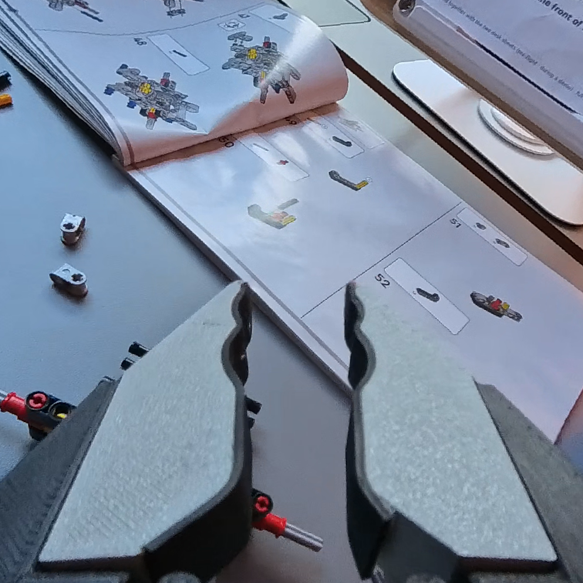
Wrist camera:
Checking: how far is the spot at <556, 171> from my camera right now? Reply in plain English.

Approximately 43.2 centimetres.

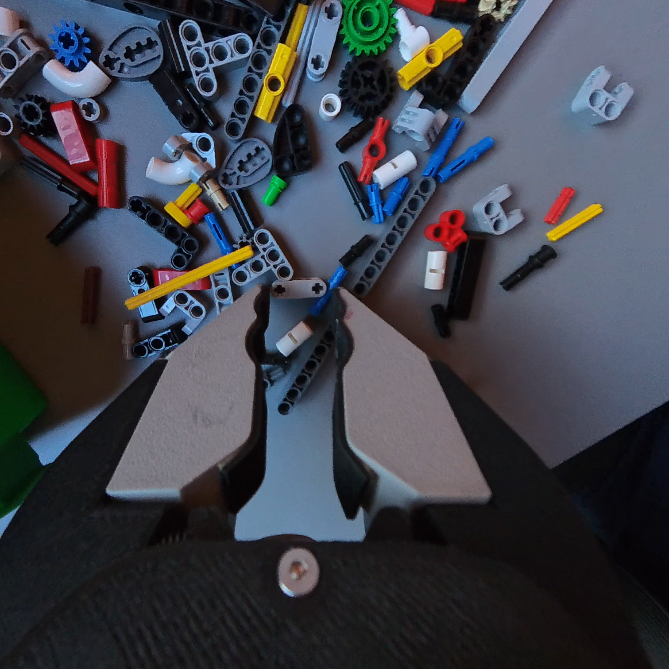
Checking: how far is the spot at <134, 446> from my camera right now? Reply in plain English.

Approximately 6.9 centimetres.

